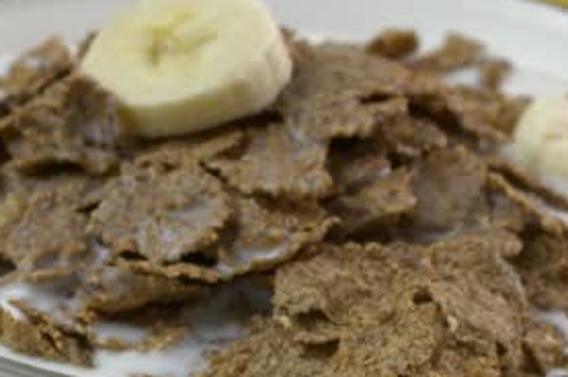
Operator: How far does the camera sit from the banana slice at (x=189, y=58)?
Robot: Around 36.6 cm.
